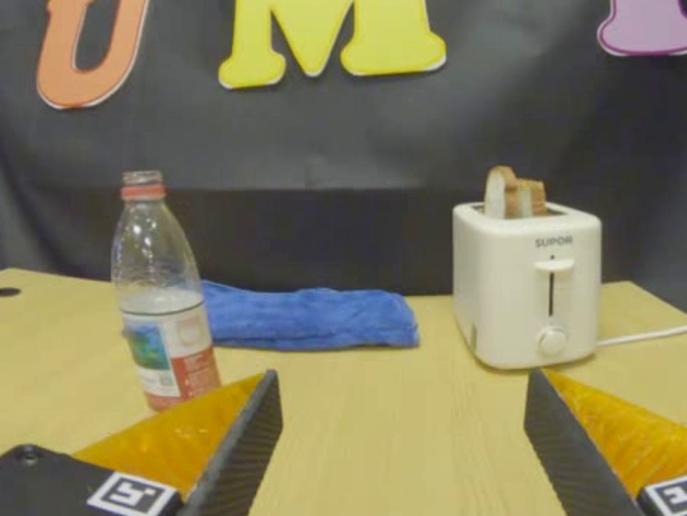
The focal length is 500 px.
Say how far the surface at (112, 412) is from the table at pixel (402, 489). In m, please. Digits only. 0.239
For this image, determine the depth of the table at pixel (402, 489). In m, please. Digits only. 0.275
From where this photo was taken, how far away is the surface at (99, 9), in m? Digits only. 0.779
distance camera the surface at (112, 412)
In m, please. Digits only. 0.361
